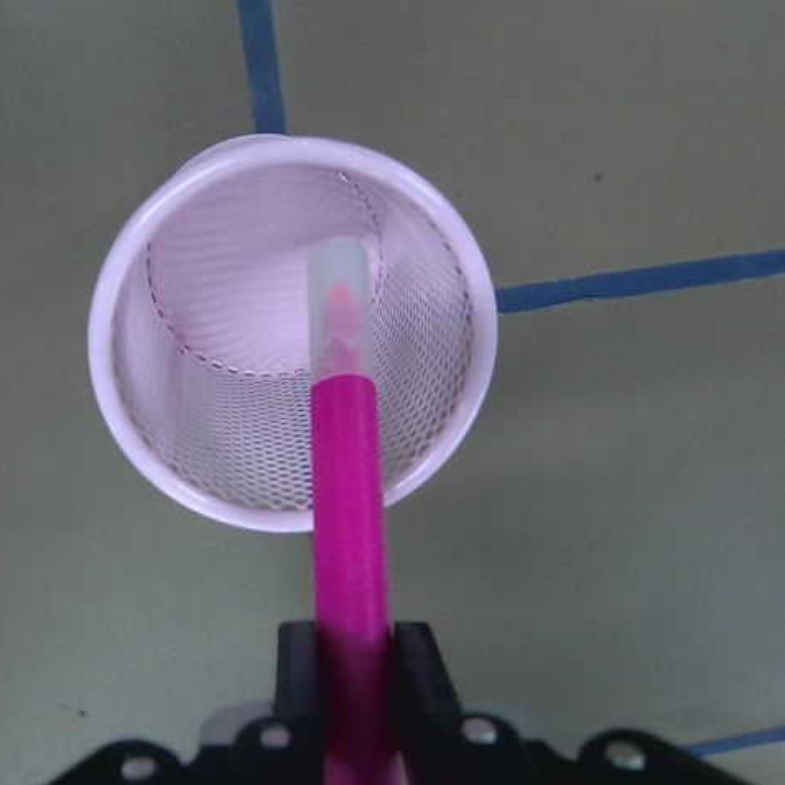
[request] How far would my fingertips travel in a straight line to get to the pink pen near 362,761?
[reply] Approximately 2.4 cm.
